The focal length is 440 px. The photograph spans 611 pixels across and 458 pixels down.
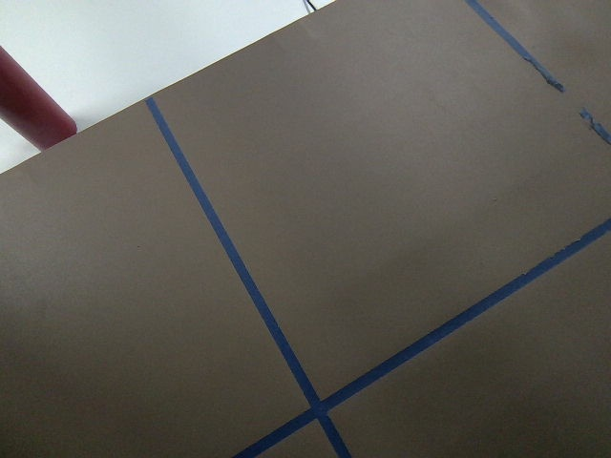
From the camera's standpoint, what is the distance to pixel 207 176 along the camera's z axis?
1.603 ft

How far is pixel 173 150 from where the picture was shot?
50.4 cm

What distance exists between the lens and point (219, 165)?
49.3cm

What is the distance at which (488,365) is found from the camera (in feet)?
1.317

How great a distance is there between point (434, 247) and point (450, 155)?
0.107m

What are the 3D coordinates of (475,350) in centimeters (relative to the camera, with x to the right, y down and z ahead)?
(15.6, 10.9, 40.7)

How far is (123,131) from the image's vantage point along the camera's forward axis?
51.7 cm

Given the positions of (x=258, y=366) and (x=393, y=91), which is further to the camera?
(x=393, y=91)

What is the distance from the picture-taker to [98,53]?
0.695 metres

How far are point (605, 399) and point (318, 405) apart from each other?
0.824 ft

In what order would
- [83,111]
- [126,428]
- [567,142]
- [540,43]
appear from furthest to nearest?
[83,111], [540,43], [567,142], [126,428]

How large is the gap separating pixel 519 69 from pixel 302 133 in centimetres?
26.0

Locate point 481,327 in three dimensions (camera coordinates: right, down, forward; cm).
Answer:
(16.3, 9.0, 41.3)

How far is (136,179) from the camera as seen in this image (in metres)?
0.494

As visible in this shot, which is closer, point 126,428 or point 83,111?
point 126,428

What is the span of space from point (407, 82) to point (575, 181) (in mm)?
208

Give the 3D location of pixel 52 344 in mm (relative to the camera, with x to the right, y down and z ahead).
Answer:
(-251, 112, 438)

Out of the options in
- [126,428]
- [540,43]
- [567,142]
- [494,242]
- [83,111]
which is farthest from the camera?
[83,111]

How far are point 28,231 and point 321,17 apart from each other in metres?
0.423

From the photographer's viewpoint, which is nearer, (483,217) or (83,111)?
(483,217)

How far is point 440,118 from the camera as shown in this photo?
0.492 metres

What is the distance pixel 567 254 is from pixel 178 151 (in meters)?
0.421

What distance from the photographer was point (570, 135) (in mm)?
474
